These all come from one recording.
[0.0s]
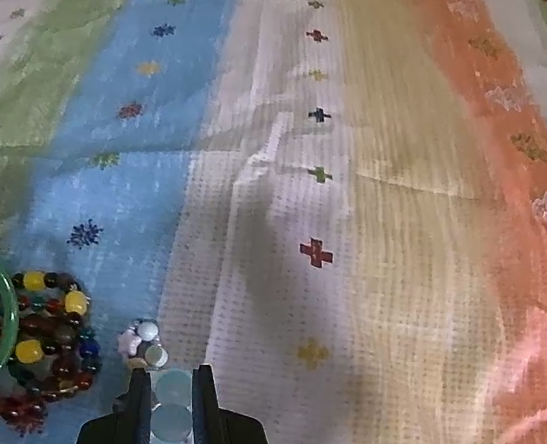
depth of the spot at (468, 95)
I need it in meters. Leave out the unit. 0.360
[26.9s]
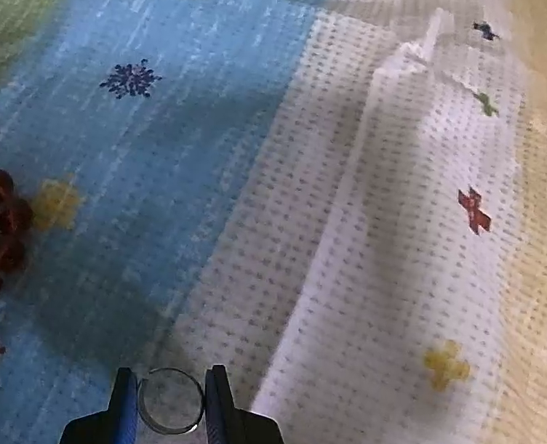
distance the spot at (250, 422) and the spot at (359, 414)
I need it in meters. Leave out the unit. 0.048
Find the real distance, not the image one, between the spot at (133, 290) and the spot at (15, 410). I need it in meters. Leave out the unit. 0.055
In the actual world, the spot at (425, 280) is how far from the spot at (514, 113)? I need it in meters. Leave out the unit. 0.103
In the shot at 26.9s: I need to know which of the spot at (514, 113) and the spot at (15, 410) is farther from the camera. spot at (514, 113)
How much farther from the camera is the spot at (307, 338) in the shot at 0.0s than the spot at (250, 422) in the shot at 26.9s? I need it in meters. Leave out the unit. 0.130
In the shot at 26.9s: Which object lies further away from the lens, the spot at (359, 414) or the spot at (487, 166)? spot at (487, 166)
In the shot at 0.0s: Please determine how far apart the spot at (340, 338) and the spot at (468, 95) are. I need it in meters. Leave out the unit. 0.261
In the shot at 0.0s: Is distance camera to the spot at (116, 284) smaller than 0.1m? No.
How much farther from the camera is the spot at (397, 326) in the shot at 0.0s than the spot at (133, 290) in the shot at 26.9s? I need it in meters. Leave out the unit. 0.099
